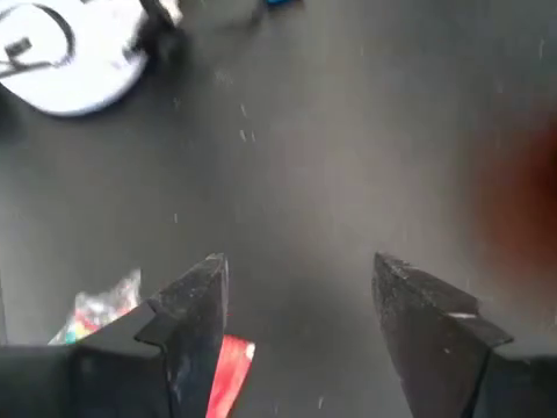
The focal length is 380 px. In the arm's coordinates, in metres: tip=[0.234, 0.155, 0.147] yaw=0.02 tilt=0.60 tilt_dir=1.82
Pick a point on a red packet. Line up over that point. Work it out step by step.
Red packet: at (238, 348)
Spot straight below the gripper: (320, 281)
Offset right in the image ≈ -0.054 m
Offset up in the image ≈ -0.044 m
Image right, in the arm's axes = (cos(yaw), sin(yaw)) = (cos(0.02), sin(0.02)) = (1.000, 0.020)
Image up, in the arm's axes = (-sin(yaw), cos(yaw)) = (-0.020, 1.000)
Move = offset right × image right + offset up × image up = -0.054 × (1.000, 0.020) + (-0.044) × (-0.020, 1.000) = (-0.053, -0.045) m
Target = tip + move = (0.234, 0.155) + (-0.053, -0.045) = (0.181, 0.110) m
Length of the move = √((-0.053)² + (-0.045)²) = 0.070 m
Lined up to begin with (within 0.02 m)? 0.070 ≥ 0.02, so no
